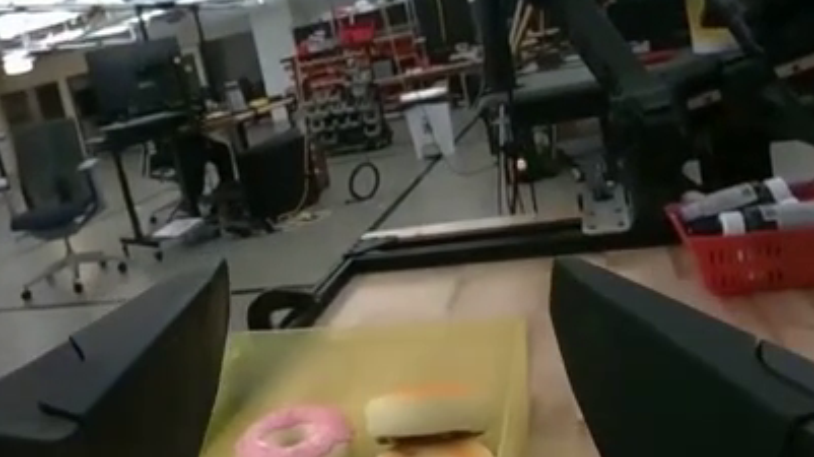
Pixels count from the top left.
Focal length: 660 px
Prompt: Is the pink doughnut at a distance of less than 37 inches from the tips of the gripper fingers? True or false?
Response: True.

